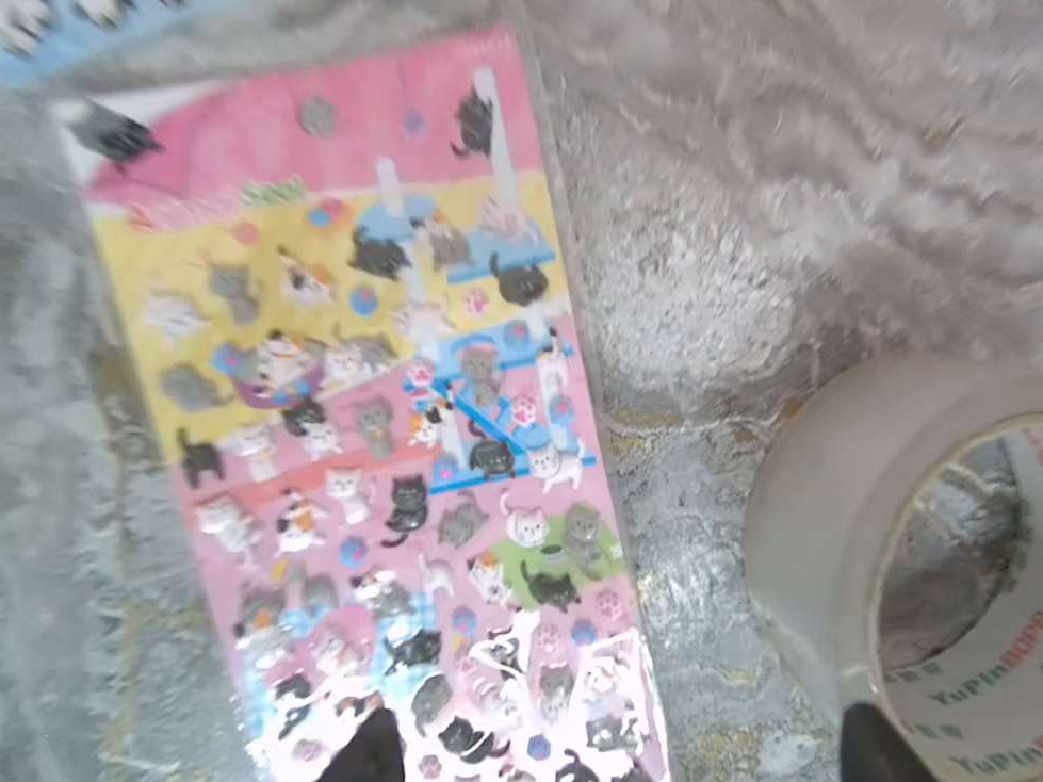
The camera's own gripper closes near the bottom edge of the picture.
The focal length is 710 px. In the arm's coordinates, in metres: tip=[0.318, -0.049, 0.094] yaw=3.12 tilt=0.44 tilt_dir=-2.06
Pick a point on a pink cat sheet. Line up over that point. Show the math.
Pink cat sheet: at (423, 488)
Spot straight below the gripper: (561, 529)
Error right in the picture ≈ -0.033 m
Error up in the picture ≈ 0.012 m
Picture right, in the arm's axes = (cos(yaw), sin(yaw)) = (cos(3.12), sin(3.12)) = (-1.000, 0.022)
Picture up, in the arm's axes = (-sin(yaw), cos(yaw)) = (-0.022, -1.000)
Move = error right × picture right + error up × picture up = -0.033 × (-1.000, 0.022) + 0.012 × (-0.022, -1.000) = (0.033, -0.013) m
Goal = tip + move = (0.318, -0.049) + (0.033, -0.013) = (0.351, -0.062) m
Length of the move = √(0.033² + (-0.013)²) = 0.035 m
Lined up to begin with (within 0.02 m)? 0.035 ≥ 0.02, so no
